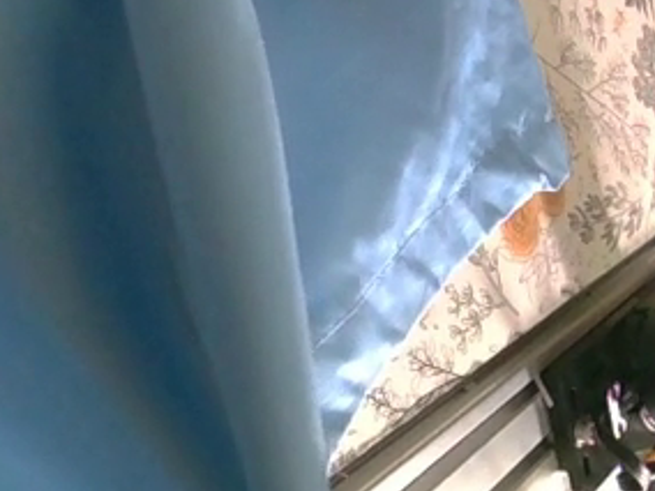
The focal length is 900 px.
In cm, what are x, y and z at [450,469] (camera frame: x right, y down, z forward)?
(5.1, 9.2, 36.7)

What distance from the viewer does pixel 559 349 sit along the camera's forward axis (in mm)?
451

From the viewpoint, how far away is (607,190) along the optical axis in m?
0.517

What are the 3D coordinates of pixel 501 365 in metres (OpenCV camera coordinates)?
(0.079, 0.055, 0.407)

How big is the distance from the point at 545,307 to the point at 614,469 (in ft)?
0.347

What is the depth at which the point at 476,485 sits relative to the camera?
381 mm

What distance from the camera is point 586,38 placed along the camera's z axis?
512 mm

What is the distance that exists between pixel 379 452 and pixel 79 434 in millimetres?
152

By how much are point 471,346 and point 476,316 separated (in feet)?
0.046

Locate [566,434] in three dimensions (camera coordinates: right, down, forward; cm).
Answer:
(11.7, 9.3, 43.7)

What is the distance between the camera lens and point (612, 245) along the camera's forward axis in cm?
51.7

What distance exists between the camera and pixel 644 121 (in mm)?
573

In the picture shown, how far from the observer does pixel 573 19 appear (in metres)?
0.500

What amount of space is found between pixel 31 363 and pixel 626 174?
427mm

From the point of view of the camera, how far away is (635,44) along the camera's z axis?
57.0 cm

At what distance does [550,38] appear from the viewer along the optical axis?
0.474 meters
